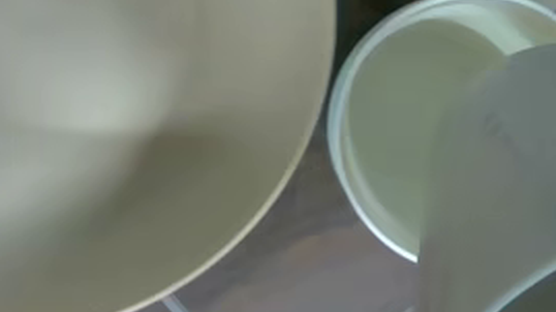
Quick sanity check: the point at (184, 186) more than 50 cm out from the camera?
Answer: No.
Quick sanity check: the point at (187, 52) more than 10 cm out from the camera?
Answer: Yes.
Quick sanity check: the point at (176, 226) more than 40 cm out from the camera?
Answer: No.
